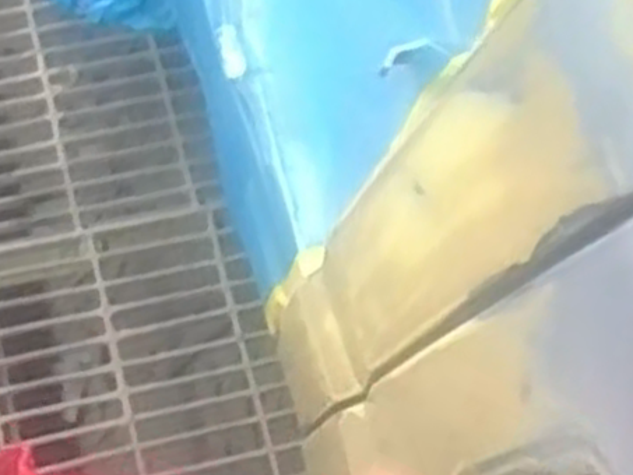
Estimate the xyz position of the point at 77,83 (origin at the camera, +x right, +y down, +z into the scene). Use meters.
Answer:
(-0.369, -0.240, 1.584)

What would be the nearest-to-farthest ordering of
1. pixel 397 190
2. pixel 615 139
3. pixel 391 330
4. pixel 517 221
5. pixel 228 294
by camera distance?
pixel 615 139 → pixel 517 221 → pixel 397 190 → pixel 391 330 → pixel 228 294

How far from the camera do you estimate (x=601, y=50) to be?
366 mm

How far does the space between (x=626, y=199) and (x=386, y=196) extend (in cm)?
18.7

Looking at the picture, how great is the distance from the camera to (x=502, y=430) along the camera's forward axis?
1.533 ft

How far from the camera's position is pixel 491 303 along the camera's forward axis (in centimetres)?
45.7

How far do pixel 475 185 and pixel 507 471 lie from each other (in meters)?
0.124

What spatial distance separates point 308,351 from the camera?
0.766m

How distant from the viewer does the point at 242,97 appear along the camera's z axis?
0.805 m

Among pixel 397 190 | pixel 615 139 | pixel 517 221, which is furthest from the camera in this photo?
pixel 397 190

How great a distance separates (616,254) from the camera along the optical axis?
36.9cm

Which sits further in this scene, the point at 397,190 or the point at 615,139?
the point at 397,190

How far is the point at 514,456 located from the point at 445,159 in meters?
0.129

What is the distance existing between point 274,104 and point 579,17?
43.9 cm

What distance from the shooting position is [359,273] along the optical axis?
604 mm

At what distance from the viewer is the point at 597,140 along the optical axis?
37.1 cm

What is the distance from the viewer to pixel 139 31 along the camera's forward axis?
1619mm

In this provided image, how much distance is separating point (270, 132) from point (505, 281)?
0.381 meters

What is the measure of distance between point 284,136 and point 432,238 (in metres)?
0.305

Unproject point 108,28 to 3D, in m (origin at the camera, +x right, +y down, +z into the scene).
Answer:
(-0.321, -0.324, 1.585)

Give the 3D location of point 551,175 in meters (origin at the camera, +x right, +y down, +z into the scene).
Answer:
(0.085, -0.023, 0.397)

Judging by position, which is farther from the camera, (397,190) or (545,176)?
(397,190)

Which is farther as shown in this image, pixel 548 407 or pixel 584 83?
pixel 548 407
